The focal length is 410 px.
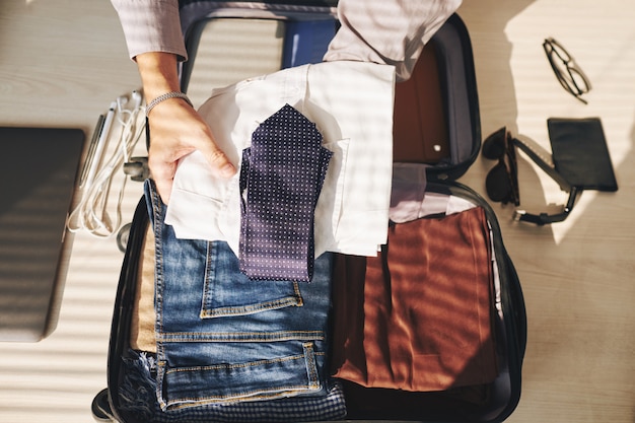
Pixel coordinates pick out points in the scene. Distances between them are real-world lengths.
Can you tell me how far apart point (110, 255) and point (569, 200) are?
34.1 inches

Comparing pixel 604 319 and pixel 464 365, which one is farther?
pixel 604 319

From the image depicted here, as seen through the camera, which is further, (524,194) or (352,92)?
(524,194)

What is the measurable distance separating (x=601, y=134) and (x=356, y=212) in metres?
0.60

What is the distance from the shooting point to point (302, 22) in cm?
86

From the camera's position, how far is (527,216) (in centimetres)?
76

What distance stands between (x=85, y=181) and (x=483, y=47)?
88 cm

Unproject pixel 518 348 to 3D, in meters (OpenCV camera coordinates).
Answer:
(0.31, 0.21, 0.63)

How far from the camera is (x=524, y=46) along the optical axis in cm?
90

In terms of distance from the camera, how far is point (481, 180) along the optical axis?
2.67ft

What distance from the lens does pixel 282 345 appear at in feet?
2.00

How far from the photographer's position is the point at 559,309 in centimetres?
75

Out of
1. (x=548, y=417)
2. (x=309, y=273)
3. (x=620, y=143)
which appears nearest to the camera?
(x=309, y=273)

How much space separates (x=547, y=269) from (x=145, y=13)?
2.65ft

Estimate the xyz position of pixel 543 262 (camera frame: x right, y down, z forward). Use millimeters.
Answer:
(428, 96, 771)

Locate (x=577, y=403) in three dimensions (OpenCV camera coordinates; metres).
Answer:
(0.45, 0.33, 0.70)

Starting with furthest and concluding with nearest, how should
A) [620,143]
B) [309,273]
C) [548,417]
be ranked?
[620,143], [548,417], [309,273]

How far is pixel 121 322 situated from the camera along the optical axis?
62cm

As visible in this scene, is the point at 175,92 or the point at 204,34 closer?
the point at 175,92

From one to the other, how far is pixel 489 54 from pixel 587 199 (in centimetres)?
37

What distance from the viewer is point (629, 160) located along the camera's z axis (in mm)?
833

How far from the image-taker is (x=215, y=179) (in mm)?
589

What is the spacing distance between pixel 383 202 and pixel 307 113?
7.0 inches
